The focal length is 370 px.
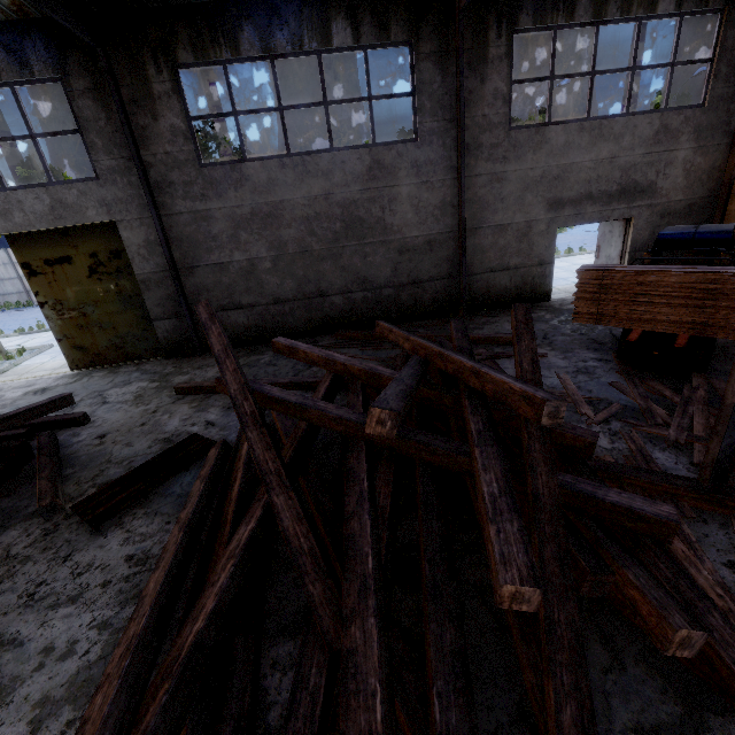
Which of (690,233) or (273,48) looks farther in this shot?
(273,48)

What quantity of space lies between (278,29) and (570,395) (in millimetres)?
10022

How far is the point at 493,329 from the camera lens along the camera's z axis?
1002cm

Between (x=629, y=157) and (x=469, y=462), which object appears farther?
(x=629, y=157)

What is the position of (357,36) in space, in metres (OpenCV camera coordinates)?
(-0.23, -7.68, 8.52)

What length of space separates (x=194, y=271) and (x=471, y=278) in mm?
7956

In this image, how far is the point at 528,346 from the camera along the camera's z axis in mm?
4316

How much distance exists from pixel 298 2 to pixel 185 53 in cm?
276

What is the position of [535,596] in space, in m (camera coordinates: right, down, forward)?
(1.03, 1.40, 2.25)

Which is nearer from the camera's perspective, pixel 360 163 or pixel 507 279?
pixel 360 163

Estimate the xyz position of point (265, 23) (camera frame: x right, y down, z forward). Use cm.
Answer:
(-228, -772, 825)

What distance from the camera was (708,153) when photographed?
34.4 ft

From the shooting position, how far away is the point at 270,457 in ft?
12.9

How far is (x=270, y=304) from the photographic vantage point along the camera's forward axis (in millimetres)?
10703

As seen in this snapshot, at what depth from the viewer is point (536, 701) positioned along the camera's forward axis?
2.44 m

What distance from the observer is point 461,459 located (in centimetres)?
371

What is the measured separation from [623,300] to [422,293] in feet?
18.9

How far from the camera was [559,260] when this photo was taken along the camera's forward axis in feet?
58.7

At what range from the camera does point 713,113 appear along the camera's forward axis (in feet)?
33.1

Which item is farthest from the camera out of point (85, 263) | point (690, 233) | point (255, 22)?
point (85, 263)

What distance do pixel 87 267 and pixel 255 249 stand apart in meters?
4.53

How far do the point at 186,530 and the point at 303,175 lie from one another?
28.8 ft

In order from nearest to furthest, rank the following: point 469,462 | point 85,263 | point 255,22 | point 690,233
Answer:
point 469,462
point 690,233
point 255,22
point 85,263
